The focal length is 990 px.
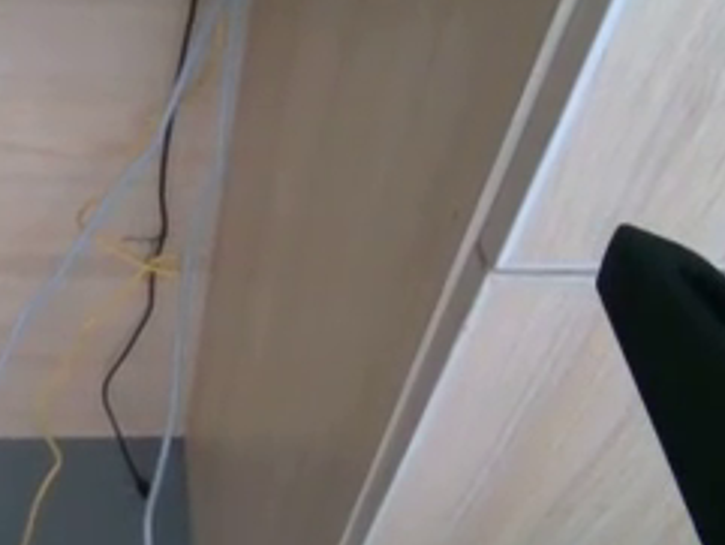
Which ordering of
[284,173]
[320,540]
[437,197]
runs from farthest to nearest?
[284,173] → [320,540] → [437,197]

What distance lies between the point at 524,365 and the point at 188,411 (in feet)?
2.437

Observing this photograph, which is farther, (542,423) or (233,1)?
(233,1)

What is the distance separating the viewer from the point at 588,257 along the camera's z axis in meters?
0.390

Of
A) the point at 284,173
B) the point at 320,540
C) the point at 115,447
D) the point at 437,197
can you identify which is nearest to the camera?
the point at 437,197

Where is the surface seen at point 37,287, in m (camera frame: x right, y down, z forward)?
(-0.329, 0.017, 0.972)

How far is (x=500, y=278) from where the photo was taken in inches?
15.55

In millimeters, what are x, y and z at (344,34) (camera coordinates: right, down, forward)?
(-11, -128, 552)

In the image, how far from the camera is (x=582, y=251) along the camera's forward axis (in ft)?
1.275

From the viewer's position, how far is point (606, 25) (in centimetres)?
32.2

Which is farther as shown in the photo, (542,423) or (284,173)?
(284,173)

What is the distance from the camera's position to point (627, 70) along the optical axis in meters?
0.334

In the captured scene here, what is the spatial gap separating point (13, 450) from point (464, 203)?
2.900 ft

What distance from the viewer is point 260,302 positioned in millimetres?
758

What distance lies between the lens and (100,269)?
97.2 centimetres

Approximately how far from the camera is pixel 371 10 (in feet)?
1.685

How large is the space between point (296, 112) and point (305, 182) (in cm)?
5.0

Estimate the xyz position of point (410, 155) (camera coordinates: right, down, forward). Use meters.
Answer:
(0.020, -0.052, 0.461)

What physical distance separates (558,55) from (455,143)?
0.251ft

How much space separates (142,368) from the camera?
1.078 m

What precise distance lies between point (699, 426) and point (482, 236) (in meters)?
0.278

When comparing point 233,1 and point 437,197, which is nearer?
point 437,197

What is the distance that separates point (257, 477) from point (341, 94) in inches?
13.29
